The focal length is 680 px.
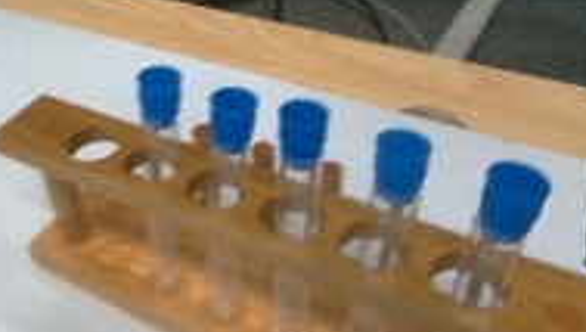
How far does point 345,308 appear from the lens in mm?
298

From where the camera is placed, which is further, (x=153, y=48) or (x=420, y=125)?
(x=153, y=48)

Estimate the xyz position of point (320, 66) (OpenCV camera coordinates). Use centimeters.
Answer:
(1.9, -7.3, 49.4)

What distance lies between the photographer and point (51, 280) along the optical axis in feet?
1.065

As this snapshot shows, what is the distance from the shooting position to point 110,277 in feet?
1.014

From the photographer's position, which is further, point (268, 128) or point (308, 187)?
point (268, 128)

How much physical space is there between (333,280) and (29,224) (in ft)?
0.653

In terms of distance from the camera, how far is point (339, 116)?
41.8cm

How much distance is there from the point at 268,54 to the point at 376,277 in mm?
311

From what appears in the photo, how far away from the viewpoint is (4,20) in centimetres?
51.8

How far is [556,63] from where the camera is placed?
154.7 centimetres

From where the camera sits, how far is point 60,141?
27.1cm

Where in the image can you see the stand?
(327, 296)

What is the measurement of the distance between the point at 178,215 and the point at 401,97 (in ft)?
0.842

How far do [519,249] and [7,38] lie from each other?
0.426m

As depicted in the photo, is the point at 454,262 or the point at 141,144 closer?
the point at 454,262

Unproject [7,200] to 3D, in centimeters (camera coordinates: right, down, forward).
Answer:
(-16.1, 2.0, 36.6)

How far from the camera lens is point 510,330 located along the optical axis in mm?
209
